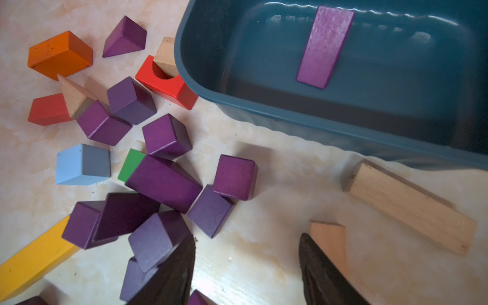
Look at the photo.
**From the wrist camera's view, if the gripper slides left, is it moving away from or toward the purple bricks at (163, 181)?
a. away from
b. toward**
b

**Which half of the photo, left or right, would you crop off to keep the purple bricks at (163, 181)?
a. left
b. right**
b

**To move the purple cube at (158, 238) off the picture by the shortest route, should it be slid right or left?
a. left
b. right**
a

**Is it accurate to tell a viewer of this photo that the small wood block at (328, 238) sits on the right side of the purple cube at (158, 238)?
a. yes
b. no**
a

